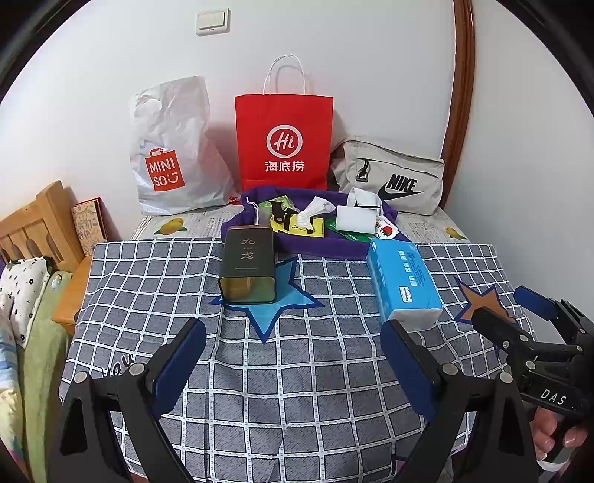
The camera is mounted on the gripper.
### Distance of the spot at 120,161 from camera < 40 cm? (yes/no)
no

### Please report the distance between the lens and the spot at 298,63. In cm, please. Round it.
45

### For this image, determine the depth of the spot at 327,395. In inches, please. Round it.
9

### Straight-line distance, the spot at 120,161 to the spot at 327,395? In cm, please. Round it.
82

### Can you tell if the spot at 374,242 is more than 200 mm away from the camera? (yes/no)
yes

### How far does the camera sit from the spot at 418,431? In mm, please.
188

